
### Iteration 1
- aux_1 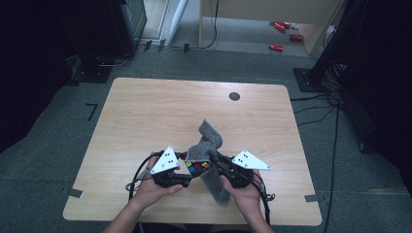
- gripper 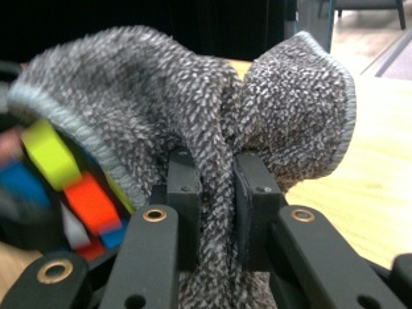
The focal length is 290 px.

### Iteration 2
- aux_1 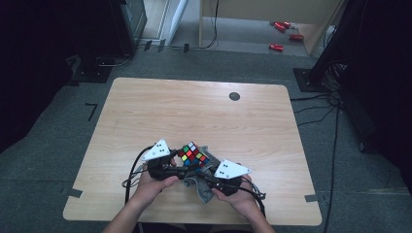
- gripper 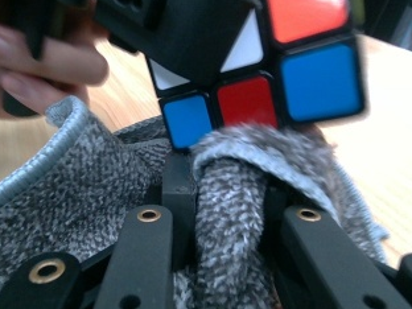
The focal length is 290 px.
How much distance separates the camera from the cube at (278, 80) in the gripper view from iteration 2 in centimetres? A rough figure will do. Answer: around 8 cm
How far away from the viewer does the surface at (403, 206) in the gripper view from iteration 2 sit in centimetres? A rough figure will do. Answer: around 21 cm
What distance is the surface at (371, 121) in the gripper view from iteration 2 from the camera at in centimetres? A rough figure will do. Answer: around 30 cm
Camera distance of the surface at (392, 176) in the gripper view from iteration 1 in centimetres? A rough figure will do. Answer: around 27 cm
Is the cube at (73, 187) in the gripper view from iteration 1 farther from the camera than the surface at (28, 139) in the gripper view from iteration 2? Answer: no
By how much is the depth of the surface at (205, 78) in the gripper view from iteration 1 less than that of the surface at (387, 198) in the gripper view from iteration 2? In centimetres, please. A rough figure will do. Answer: 13 cm
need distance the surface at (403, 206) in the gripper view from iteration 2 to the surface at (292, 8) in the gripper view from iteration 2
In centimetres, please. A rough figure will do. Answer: around 20 cm
